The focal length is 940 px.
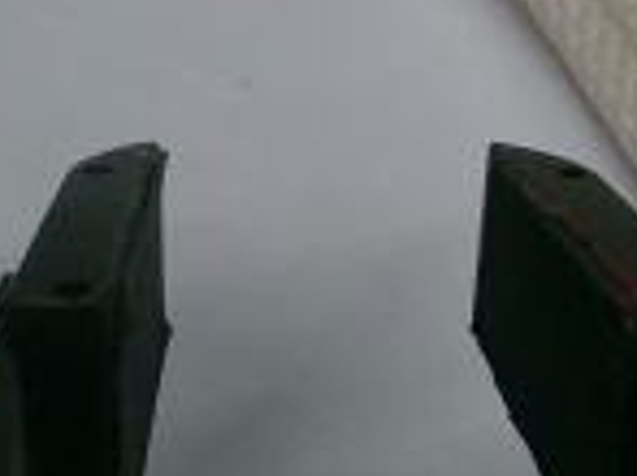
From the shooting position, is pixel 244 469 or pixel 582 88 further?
pixel 582 88

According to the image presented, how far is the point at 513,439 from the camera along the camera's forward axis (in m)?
0.13

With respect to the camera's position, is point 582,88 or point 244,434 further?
point 582,88

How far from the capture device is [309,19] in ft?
0.56

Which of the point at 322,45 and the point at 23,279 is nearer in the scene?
the point at 23,279

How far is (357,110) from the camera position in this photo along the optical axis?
0.528 feet

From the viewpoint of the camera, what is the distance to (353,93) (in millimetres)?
163

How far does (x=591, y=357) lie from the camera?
0.08m

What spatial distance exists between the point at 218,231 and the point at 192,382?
25 millimetres

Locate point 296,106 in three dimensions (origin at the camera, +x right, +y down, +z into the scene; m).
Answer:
(-0.004, -0.023, 0.159)

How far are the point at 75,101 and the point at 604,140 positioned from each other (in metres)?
0.09

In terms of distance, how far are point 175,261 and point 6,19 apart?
0.06 metres

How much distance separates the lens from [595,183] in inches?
3.75

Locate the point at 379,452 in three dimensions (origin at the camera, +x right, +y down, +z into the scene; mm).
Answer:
(8, 28, 128)

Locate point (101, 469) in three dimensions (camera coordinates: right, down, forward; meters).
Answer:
(-0.018, 0.019, 0.076)

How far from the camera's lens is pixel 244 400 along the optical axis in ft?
0.42

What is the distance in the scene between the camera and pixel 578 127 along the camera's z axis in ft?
0.55

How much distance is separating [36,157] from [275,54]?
0.05m

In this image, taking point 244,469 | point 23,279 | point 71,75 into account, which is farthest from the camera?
point 71,75

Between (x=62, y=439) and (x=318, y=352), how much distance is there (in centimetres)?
6.3

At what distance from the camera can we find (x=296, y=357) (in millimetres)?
134

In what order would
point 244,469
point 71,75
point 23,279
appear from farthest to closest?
point 71,75, point 244,469, point 23,279
